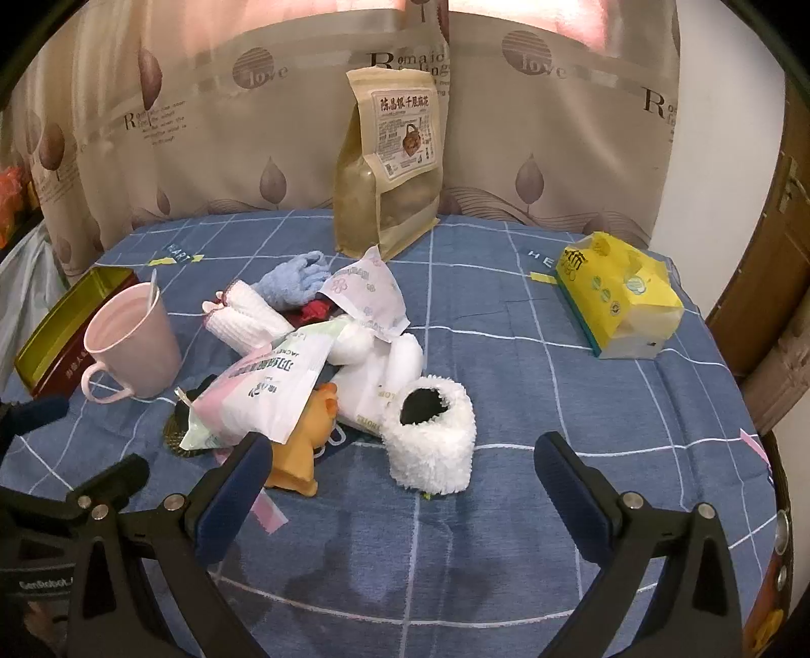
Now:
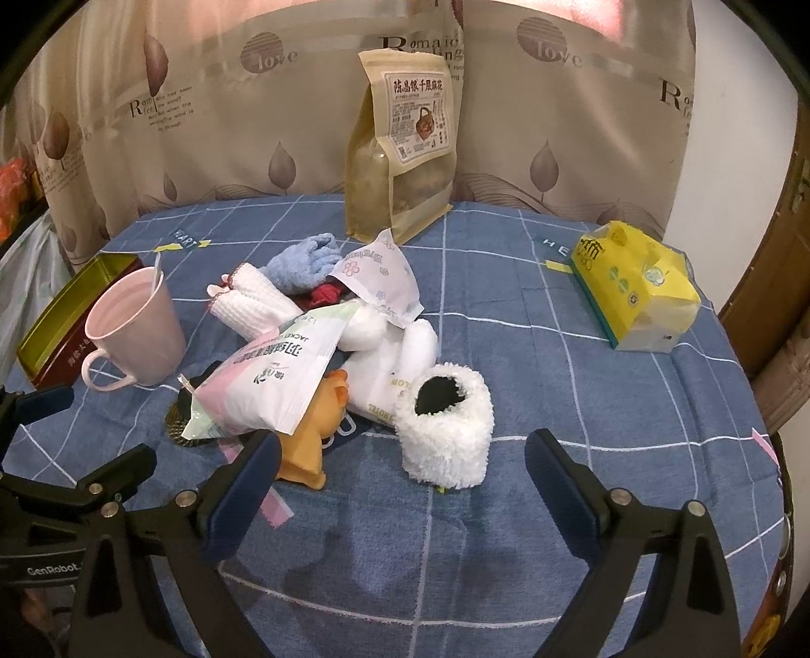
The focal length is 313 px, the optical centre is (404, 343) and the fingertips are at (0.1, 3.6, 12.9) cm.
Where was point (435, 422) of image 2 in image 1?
[419, 431]
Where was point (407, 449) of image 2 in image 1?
[393, 458]
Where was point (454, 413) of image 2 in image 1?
[437, 423]
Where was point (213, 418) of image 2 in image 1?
[210, 430]
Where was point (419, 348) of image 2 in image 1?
[405, 361]
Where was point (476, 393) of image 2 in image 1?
[458, 403]
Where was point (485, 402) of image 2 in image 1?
[467, 411]
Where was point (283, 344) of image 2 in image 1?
[276, 360]
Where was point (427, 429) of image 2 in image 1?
[411, 438]
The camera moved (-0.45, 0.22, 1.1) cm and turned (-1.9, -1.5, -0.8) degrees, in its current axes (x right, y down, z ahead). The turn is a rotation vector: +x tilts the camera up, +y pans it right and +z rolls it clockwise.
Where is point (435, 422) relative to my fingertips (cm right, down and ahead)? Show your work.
Same point in image 1: (419, 431)
Lens distortion: small
Corrected for the turn = (419, 431) rotated by (1.9, 1.5, 0.8) degrees = (426, 420)
Disparity in x = 426 - 435 = -9 px, too small to triangulate
Depth ~ 16.5 cm
Right of the camera ~ 1.7 cm
Down from the camera ~ 4.3 cm
Offset = (right, down, depth) - fingertips = (1.7, 4.3, 16.5) - (0.1, 3.6, 12.9) = (1.6, 0.7, 3.6) cm
Between the fingers? no
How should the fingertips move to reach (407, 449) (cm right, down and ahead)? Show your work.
Same point in image 1: (393, 458)
Lens distortion: small
Corrected for the turn = (393, 458) rotated by (1.9, 1.5, 0.8) degrees = (400, 446)
Disparity in x = 400 - 407 = -7 px, too small to triangulate
Depth ~ 17.0 cm
Right of the camera ~ 0.2 cm
Down from the camera ~ 6.0 cm
Offset = (right, down, depth) - fingertips = (0.2, 6.0, 17.0) - (0.1, 3.6, 12.9) = (0.1, 2.4, 4.1) cm
Between the fingers? no
